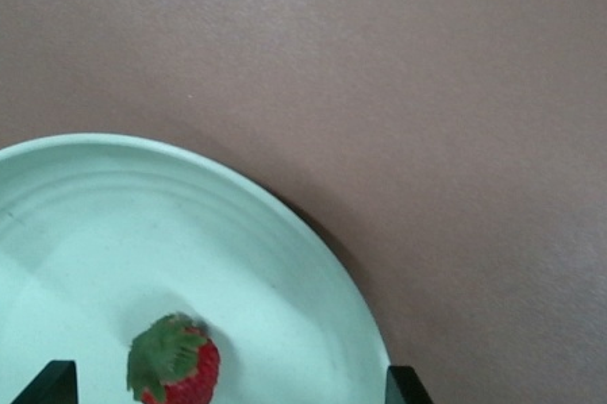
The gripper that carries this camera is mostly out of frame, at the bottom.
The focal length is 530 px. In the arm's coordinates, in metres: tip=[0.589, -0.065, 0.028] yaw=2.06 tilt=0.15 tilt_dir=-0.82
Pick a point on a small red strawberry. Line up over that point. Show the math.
Small red strawberry: pixel (172, 376)
Spot straight below the gripper: (249, 353)
Gap right in the image ~ -0.021 m
Gap up in the image ~ 0.001 m
Image right, in the arm's axes = (cos(yaw), sin(yaw)) = (cos(2.06), sin(2.06)) = (-0.470, 0.883)
Image up, in the arm's axes = (-sin(yaw), cos(yaw)) = (-0.883, -0.470)
Move = gap right * image right + gap up * image up = -0.021 * (-0.470, 0.883) + 0.001 * (-0.883, -0.470) = (0.009, -0.019) m
Goal = tip + move = (0.589, -0.065) + (0.009, -0.019) = (0.598, -0.084) m
Distance to move = sqrt(0.009**2 + (-0.019)**2) = 0.021 m
Already lined up (within 0.02 m)? 0.021 >= 0.02, so no
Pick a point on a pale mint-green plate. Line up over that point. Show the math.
Pale mint-green plate: pixel (61, 243)
Spot straight below the gripper: (249, 353)
Gap right in the image ~ -0.071 m
Gap up in the image ~ 0.040 m
Image right, in the arm's axes = (cos(yaw), sin(yaw)) = (cos(2.06), sin(2.06)) = (-0.470, 0.883)
Image up, in the arm's axes = (-sin(yaw), cos(yaw)) = (-0.883, -0.470)
Move = gap right * image right + gap up * image up = -0.071 * (-0.470, 0.883) + 0.040 * (-0.883, -0.470) = (-0.002, -0.081) m
Goal = tip + move = (0.589, -0.065) + (-0.002, -0.081) = (0.587, -0.146) m
Distance to move = sqrt((-0.002)**2 + (-0.081)**2) = 0.081 m
Already lined up (within 0.02 m)? 0.081 >= 0.02, so no
